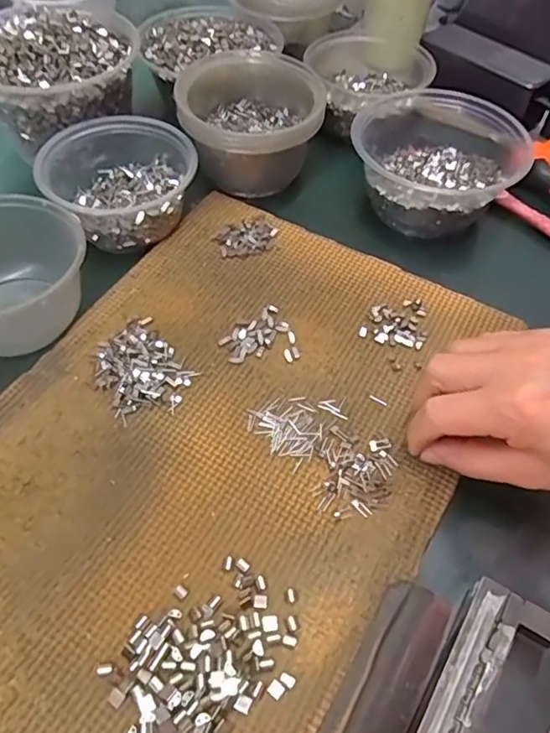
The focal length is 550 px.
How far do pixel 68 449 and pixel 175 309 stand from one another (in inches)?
4.66

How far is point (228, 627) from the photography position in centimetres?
26.7

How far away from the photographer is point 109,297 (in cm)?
39.1

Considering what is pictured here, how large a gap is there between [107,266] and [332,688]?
316 mm

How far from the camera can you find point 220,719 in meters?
0.246

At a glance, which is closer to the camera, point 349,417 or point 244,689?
point 244,689

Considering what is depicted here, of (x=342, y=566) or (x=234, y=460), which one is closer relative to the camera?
(x=342, y=566)

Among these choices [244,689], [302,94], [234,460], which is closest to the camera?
[244,689]

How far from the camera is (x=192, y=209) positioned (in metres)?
0.447

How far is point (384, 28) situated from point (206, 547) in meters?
0.506

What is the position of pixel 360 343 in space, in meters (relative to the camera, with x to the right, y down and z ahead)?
(0.058, -0.016, 0.373)

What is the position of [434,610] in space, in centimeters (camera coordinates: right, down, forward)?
(8.0, 12.2, 27.6)

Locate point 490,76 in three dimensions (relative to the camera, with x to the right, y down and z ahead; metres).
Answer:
(0.191, -0.258, 0.492)

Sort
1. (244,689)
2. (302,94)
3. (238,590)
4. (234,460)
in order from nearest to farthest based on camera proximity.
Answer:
(244,689)
(238,590)
(234,460)
(302,94)

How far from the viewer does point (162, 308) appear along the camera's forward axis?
0.386m

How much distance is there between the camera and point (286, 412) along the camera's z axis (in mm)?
341

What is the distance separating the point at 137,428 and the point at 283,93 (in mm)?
307

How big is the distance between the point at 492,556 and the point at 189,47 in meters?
0.475

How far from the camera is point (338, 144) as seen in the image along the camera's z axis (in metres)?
0.495

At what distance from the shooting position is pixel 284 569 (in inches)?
11.36

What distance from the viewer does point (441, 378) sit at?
294mm

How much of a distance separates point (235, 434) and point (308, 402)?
5.1 centimetres

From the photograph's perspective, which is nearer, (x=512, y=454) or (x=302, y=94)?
(x=512, y=454)
